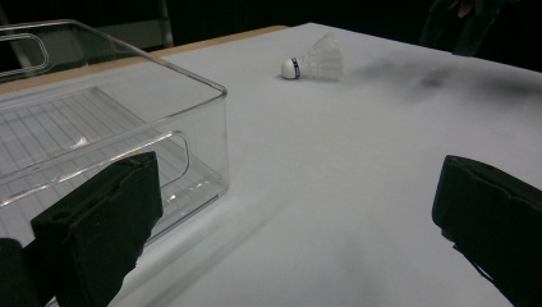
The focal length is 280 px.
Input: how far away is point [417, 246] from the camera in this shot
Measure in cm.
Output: Roughly 17.5 centimeters from the viewpoint.
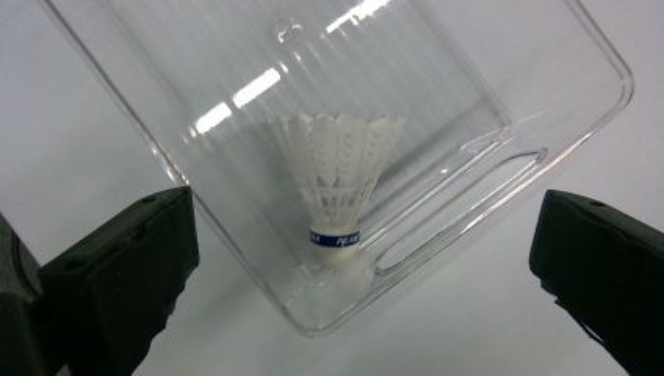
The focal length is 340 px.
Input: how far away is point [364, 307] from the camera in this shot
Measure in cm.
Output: Roughly 19.4 centimeters from the viewpoint.
